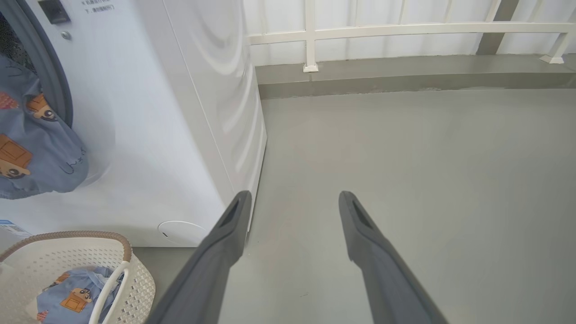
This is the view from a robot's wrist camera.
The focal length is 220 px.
(1) From this vantage point, how far off is the pale railing seen at (405, 29)? No need to be exact.
Solution: Approx. 87 centimeters.
(2) The round filter cap seen at (182, 231) — depth? No need to be exact.
Solution: Approx. 43 centimeters.
(3) The spot at pixel (296, 67) — depth? No need to be exact.
Solution: Approx. 104 centimeters.
